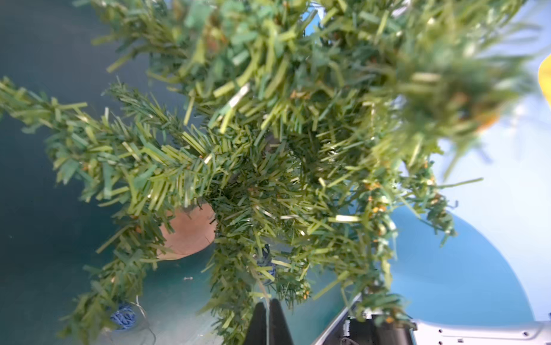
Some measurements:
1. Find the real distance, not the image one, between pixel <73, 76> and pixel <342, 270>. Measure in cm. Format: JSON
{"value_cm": 37.5}
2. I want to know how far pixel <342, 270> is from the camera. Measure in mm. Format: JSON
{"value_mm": 85}
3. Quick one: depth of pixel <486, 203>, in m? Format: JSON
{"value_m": 0.539}
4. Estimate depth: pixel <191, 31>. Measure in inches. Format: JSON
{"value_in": 2.5}
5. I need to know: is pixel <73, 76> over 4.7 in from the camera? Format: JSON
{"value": true}
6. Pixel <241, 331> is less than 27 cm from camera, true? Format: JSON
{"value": true}
